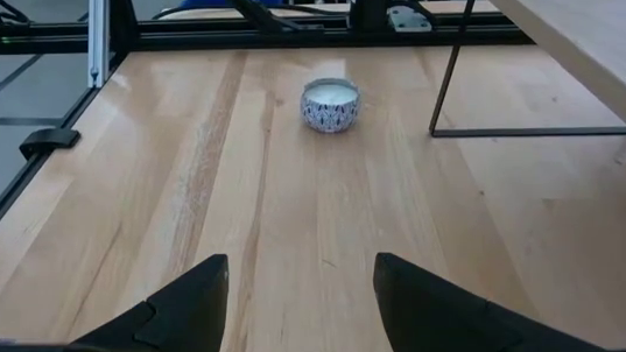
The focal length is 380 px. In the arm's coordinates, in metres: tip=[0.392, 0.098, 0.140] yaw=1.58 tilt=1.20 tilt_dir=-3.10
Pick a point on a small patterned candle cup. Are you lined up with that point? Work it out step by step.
Small patterned candle cup: at (330, 97)
Spot straight below the gripper: below the image
Offset right in the image ≈ 0.051 m
Offset up in the image ≈ 0.289 m
Image right, in the arm's axes = (cos(yaw), sin(yaw)) = (cos(1.58), sin(1.58)) = (-0.009, 1.000)
Image up, in the arm's axes = (-sin(yaw), cos(yaw)) = (-1.000, -0.009)
Move = offset right * image right + offset up * image up = 0.051 * (-0.009, 1.000) + 0.289 * (-1.000, -0.009) = (-0.289, 0.048) m
New position = tip + move = (0.392, 0.098) + (-0.289, 0.048) = (0.103, 0.146) m
Distance to move = sqrt((-0.289)^2 + 0.048^2) = 0.293 m
Lined up (within 0.02 m)? 0.293 >= 0.02, so no
